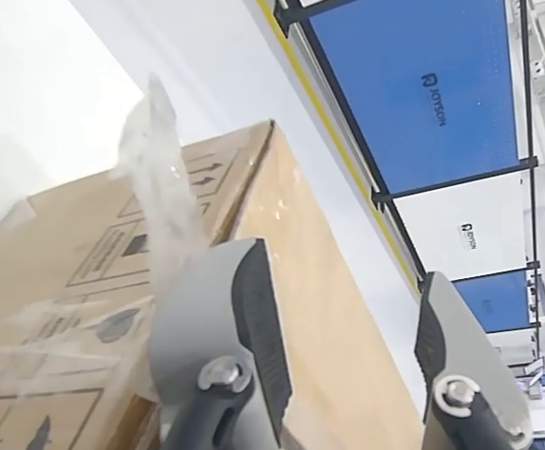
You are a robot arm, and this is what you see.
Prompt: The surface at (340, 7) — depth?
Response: Looks like 232.9 cm.

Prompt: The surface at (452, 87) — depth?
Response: Looks like 260.1 cm.

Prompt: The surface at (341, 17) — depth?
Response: Looks like 237.5 cm.

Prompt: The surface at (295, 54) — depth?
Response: Looks like 252.2 cm.

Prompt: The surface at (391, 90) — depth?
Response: Looks like 267.6 cm.

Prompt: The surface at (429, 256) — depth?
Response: Looks like 401.4 cm.

